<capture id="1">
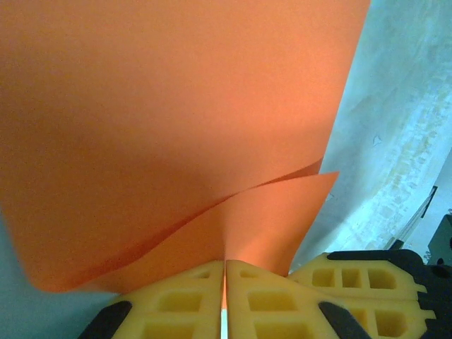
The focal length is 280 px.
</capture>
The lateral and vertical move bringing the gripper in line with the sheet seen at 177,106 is 0.010 m left and 0.059 m up.
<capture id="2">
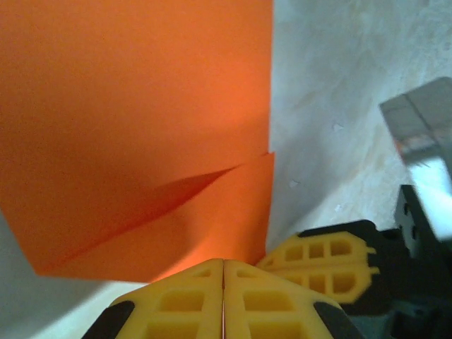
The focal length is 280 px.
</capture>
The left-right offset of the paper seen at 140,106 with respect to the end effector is 0.025 m left.
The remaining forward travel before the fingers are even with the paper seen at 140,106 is 0.013 m.
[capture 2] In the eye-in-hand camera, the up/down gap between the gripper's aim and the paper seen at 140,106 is 0.053 m up.
